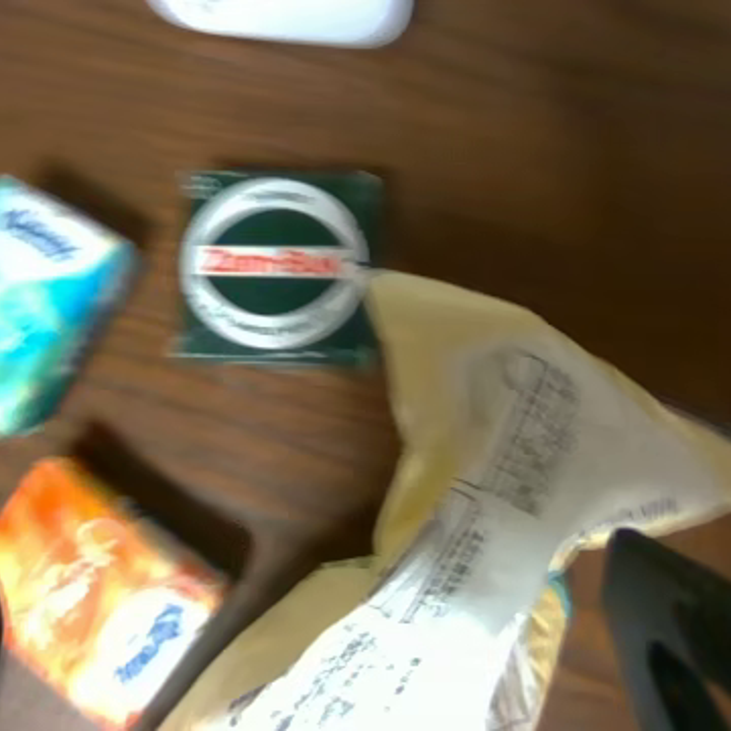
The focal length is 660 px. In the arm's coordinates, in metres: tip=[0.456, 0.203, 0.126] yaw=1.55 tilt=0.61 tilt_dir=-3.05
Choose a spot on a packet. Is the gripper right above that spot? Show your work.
Packet: pixel (110, 595)
Where the gripper would land: (314, 532)
Offset right in the image ~ -0.061 m
Offset up in the image ~ -0.017 m
Image right, in the arm's axes = (cos(yaw), sin(yaw)) = (cos(1.55), sin(1.55)) = (0.021, 1.000)
Image up, in the arm's axes = (-sin(yaw), cos(yaw)) = (-1.000, 0.021)
Move = offset right * image right + offset up * image up = -0.061 * (0.021, 1.000) + (-0.017) * (-1.000, 0.021) = (0.016, -0.061) m
Goal = tip + move = (0.456, 0.203) + (0.016, -0.061) = (0.472, 0.142) m
Distance to move = sqrt(0.016**2 + (-0.061)**2) = 0.063 m
Lined up (within 0.02 m)? 0.063 >= 0.02, so no
